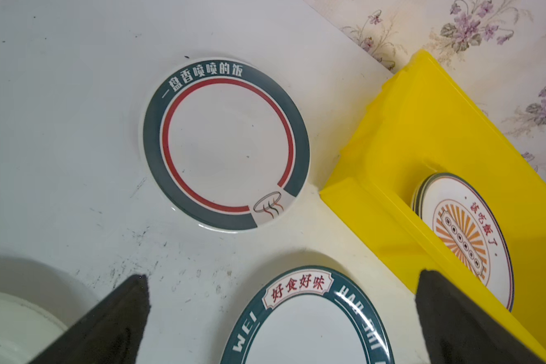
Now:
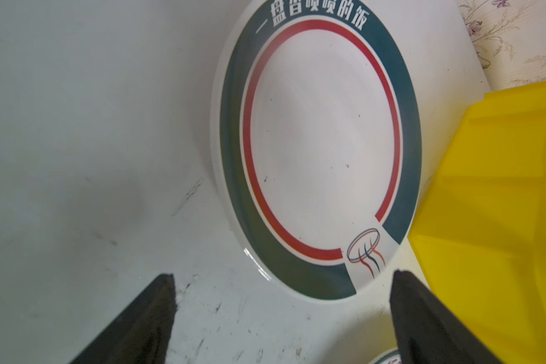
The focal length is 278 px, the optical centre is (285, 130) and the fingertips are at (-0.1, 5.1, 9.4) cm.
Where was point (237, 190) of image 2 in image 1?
[164, 179]
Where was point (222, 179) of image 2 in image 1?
[150, 173]
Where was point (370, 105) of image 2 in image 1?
[261, 118]
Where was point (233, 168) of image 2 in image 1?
[160, 167]
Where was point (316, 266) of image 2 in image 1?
[228, 215]
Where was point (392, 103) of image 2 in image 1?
[280, 113]
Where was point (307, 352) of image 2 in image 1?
[237, 274]
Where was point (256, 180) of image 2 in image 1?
[176, 172]
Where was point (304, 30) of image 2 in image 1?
[198, 88]
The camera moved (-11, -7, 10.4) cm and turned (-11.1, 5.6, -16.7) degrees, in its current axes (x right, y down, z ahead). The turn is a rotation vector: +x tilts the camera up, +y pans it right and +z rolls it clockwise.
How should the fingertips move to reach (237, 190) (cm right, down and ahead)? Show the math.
Match in image 1: (164, 179)
Lens distortion: small
With the camera's turn undone = (164, 179) rotated by (11.1, -5.6, 16.7) degrees = (129, 84)
Parallax in x = 129 - 237 = -108 px
Pixels from centre = 129 - 285 = -156 px
Depth = (focal length * move right - pixels from centre * move ahead) / parallax = (278 * (-11) - (-156) * 10.4) / (-108) = (-3058 - (-1622.4)) / (-108) = -1435.6 / (-108) = 13.3 cm
Right of the camera: about -2.3 cm
Down from the camera: about 2.7 cm
Offset = (right, down, depth) - fingertips = (-2.3, 2.7, 13.3) - (-0.1, 5.1, 9.4) = (-2.2, -2.4, 3.9) cm
Is that point where the fingertips would close? no
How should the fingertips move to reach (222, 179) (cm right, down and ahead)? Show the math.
Match in image 1: (150, 173)
Lens distortion: small
With the camera's turn undone = (150, 173) rotated by (11.1, -5.6, 16.7) degrees = (115, 73)
Parallax in x = 115 - 222 = -107 px
Pixels from centre = 115 - 285 = -170 px
Depth = (focal length * move right - pixels from centre * move ahead) / parallax = (278 * (-11) - (-170) * 10.4) / (-107) = (-3058 - (-1768)) / (-107) = -1290 / (-107) = 12.1 cm
Right of the camera = (x - centre x) * depth / focal length = (222 - 285) * 12.1 / 278 = -2.7 cm
Down from the camera = (y - centre y) * depth / focal length = (179 - 130) * 12.1 / 278 = 2.1 cm
Offset = (right, down, depth) - fingertips = (-2.7, 2.1, 12.1) - (-0.1, 5.1, 9.4) = (-2.6, -3.0, 2.7) cm
Is that point where the fingertips would close? no
